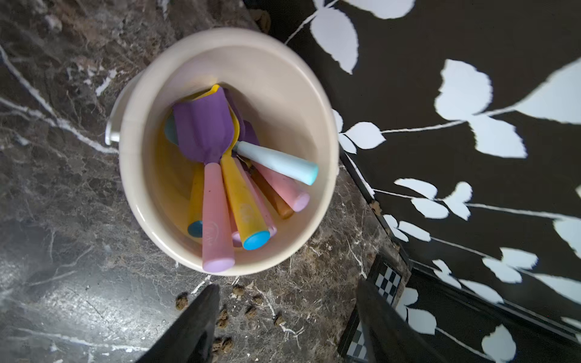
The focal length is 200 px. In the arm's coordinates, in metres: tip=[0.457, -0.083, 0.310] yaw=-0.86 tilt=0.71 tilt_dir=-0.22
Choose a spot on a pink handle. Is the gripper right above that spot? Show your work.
Pink handle: pixel (216, 232)
Going straight down, the gripper lands at: (223, 233)
Gap right in the picture ≈ -0.005 m
Gap up in the picture ≈ 0.000 m
Picture right, in the arm's axes = (cos(yaw), sin(yaw)) = (cos(-0.86), sin(-0.86)) = (0.652, -0.758)
Picture up, in the arm's axes = (-sin(yaw), cos(yaw)) = (0.758, 0.652)
Move = gap right * picture right + gap up * picture up = -0.005 * (0.652, -0.758) + 0.000 * (0.758, 0.652) = (-0.003, 0.004) m
Goal = tip + move = (0.457, -0.083) + (-0.003, 0.004) = (0.454, -0.079) m
Length of the move = sqrt((-0.003)^2 + 0.004^2) = 0.005 m
Lined up (within 0.02 m)? 0.005 < 0.02, so yes
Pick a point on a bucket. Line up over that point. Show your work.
Bucket: pixel (239, 58)
Going straight down, the gripper lands at: (223, 233)
Gap right in the picture ≈ 0.028 m
Gap up in the picture ≈ 0.151 m
Picture right, in the arm's axes = (cos(yaw), sin(yaw)) = (cos(-0.86), sin(-0.86)) = (0.652, -0.758)
Picture up, in the arm's axes = (-sin(yaw), cos(yaw)) = (0.758, 0.652)
Move = gap right * picture right + gap up * picture up = 0.028 * (0.652, -0.758) + 0.151 * (0.758, 0.652) = (0.133, 0.077) m
Goal = tip + move = (0.457, -0.083) + (0.133, 0.077) = (0.590, -0.006) m
Length of the move = sqrt(0.133^2 + 0.077^2) = 0.154 m
Already lined up (within 0.02 m)? 0.154 >= 0.02, so no
